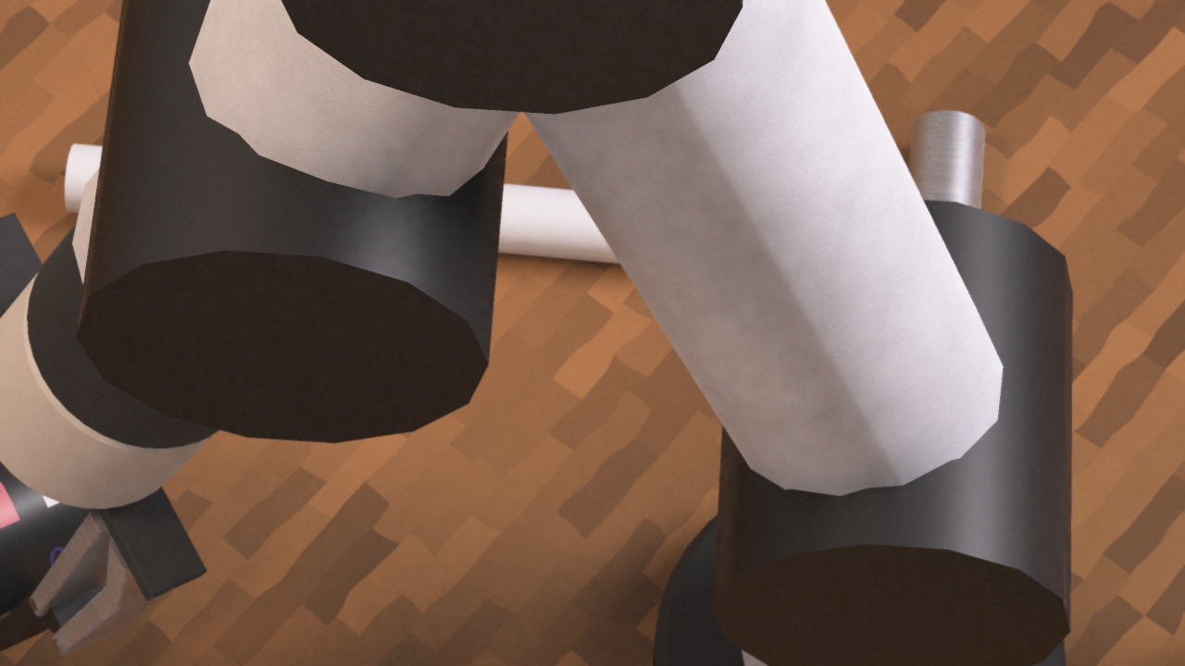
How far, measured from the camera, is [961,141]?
1.463 metres

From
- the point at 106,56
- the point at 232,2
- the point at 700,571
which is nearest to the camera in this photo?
the point at 232,2

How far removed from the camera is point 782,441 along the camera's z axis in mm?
1139

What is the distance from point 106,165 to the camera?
3.394 feet

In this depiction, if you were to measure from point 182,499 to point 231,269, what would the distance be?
1.415 feet

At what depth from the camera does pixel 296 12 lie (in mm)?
918

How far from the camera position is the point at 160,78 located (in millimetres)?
1028

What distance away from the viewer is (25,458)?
1.186 meters

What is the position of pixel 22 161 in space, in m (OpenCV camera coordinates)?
(-0.211, -0.064, 1.484)

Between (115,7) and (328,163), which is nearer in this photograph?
(328,163)

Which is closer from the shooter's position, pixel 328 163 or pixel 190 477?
pixel 328 163

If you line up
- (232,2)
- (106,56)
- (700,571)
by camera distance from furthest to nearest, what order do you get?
(106,56), (700,571), (232,2)

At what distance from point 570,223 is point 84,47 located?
20.4cm

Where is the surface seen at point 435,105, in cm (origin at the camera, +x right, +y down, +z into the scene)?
(-3.8, -5.5, 97.3)

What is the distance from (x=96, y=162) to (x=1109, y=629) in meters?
0.400

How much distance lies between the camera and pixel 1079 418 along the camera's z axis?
1440 mm

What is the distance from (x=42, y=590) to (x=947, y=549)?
296 millimetres

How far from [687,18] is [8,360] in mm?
334

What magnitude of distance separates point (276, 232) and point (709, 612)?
40.7 centimetres

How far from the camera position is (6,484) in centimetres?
130.4

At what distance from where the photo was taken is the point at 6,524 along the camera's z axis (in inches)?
51.17

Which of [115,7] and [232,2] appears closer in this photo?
[232,2]

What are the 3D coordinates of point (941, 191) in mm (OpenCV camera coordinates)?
(127, -51, 1452)
